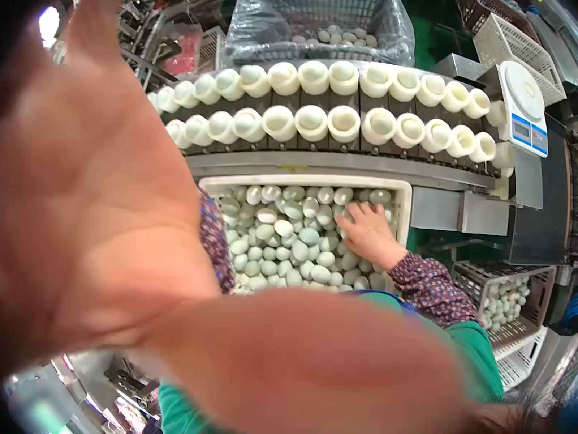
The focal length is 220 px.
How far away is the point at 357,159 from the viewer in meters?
0.432

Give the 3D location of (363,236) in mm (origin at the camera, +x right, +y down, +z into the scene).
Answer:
(145, 37, 415)

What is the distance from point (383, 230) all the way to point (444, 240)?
111.8 centimetres

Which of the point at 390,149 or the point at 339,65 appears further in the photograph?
the point at 390,149

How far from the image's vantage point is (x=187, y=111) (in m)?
0.482

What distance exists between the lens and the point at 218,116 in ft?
1.327

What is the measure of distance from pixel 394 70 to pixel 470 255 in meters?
1.771

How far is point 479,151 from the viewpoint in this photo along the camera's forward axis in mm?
327

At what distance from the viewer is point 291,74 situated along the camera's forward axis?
0.383 m

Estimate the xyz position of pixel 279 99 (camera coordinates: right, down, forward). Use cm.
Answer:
(-2.4, -26.2, 44.3)

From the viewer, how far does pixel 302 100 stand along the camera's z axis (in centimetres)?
43.2

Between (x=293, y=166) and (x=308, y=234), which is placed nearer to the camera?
(x=293, y=166)

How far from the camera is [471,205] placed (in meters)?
0.385

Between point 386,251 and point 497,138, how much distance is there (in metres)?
0.463

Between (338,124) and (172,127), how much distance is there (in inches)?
14.76

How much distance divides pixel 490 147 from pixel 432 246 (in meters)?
1.003

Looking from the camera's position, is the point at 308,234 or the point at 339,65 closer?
the point at 339,65

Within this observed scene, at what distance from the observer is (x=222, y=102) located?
464mm

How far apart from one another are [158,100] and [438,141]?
25.43 inches

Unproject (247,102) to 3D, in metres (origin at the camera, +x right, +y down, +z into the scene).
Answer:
(-0.099, -0.263, 0.455)

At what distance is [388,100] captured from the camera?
39.6cm
